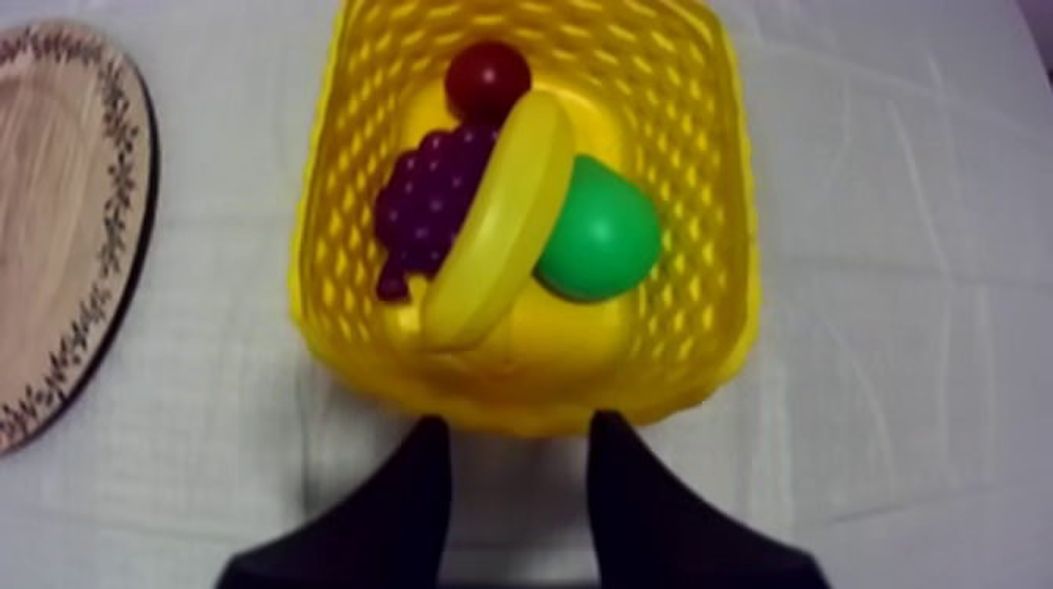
The range from the camera to the yellow basket at (715, 188) is 273 millimetres.
At full length, the banana at (499, 212) measures close to 124 millimetres.
Seen from the camera, the grapes at (419, 196) lies at a depth of 276 millimetres.
The span of the banana at (499, 212) from edge to edge is 35 millimetres.
